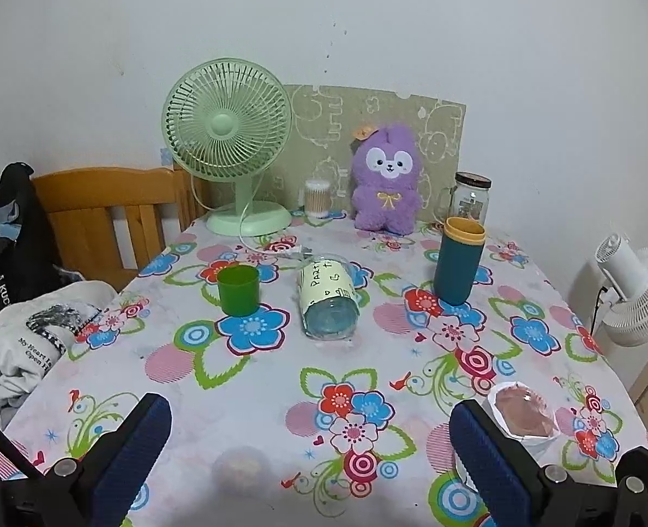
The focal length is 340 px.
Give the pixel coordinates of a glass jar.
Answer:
(469, 196)

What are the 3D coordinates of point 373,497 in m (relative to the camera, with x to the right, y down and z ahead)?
(0.039, 0.170, 0.201)

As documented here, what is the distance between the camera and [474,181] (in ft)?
1.851

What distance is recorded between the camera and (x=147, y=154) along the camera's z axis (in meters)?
0.717

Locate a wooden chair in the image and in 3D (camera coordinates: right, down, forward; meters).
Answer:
(108,215), at (-0.583, -0.147, 0.777)

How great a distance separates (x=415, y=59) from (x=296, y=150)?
0.337 metres

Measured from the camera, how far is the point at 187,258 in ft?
1.726

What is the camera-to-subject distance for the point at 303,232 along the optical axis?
2.107 ft

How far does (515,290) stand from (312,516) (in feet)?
1.535

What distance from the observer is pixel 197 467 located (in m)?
0.212

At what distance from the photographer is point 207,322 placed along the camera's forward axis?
381 millimetres

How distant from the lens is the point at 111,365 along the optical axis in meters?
0.298

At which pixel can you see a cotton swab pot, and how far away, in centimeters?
[317, 199], 70.9 centimeters

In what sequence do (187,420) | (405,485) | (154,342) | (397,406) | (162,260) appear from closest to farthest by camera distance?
(405,485) → (187,420) → (397,406) → (154,342) → (162,260)

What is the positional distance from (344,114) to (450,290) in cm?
44.4

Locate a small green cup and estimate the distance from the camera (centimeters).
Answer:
[238, 290], 37.8 centimeters

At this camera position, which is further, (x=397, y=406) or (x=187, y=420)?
(x=397, y=406)

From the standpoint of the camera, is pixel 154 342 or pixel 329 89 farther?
pixel 329 89

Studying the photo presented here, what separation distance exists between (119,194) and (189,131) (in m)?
0.382

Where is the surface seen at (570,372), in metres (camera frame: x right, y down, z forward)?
(0.311, 0.125, 0.319)

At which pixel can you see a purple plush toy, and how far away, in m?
(387, 183), 0.629 m

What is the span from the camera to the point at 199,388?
0.944 ft

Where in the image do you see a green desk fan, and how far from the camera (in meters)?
[228, 139], 0.496 meters
